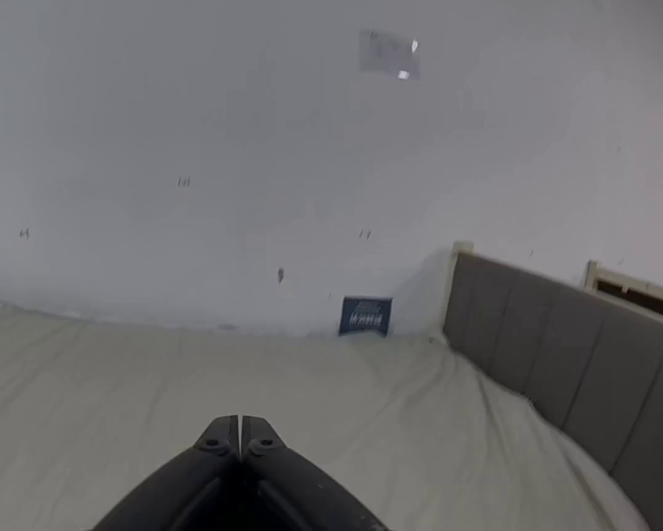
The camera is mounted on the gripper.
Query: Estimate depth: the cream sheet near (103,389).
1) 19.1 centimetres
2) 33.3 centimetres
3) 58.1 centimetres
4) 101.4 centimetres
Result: 3
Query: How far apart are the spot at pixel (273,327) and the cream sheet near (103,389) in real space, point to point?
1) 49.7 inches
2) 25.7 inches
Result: 2
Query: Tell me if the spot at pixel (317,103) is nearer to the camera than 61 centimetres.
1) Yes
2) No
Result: 2
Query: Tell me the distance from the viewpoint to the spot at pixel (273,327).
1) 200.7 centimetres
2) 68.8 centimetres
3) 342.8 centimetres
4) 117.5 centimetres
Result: 4
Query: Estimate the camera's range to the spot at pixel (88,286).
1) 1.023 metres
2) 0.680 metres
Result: 1
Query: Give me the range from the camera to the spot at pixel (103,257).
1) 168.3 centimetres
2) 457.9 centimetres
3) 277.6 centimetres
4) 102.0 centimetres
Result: 4
